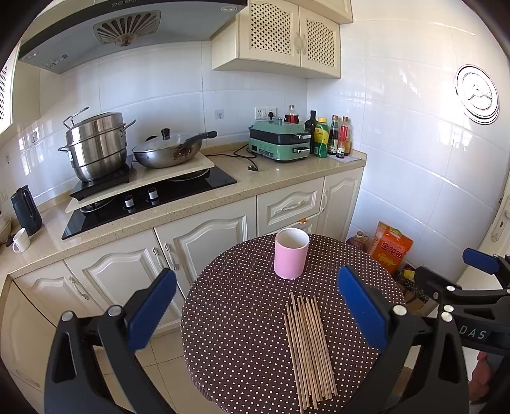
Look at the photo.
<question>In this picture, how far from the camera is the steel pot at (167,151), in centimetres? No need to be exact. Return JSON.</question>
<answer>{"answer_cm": 64}</answer>
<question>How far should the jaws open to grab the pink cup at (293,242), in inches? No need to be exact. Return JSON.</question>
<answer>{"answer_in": 3}</answer>
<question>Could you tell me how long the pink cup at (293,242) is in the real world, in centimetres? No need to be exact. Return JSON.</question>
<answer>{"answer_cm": 13}</answer>
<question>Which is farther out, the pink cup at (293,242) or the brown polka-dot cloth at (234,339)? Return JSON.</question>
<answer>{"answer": "pink cup"}</answer>
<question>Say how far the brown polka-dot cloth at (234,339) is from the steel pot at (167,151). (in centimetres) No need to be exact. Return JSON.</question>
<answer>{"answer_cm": 64}</answer>
